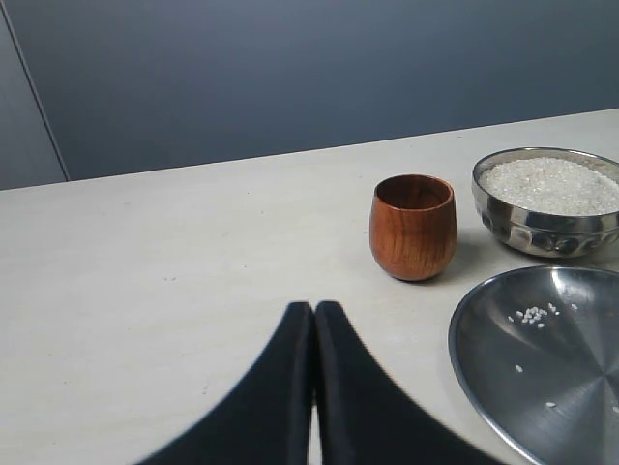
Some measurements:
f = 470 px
How far away from the viewer does the bowl at x=547, y=201 sit? (in millimeters)
Maybe 407 mm.
What depth would a depth sensor at the camera report for the cup at x=412, y=226? (in millimeters)
About 378 mm.
Check whether the distance from the camera to pixel x=146, y=389 exceeds 600 mm.
no
please estimate depth for pixel x=600, y=366
(in millimeters)
Its depth is about 327 mm.
Determine the distance from the cup at x=412, y=226 to pixel x=618, y=125. (in millimeters)
About 496 mm.
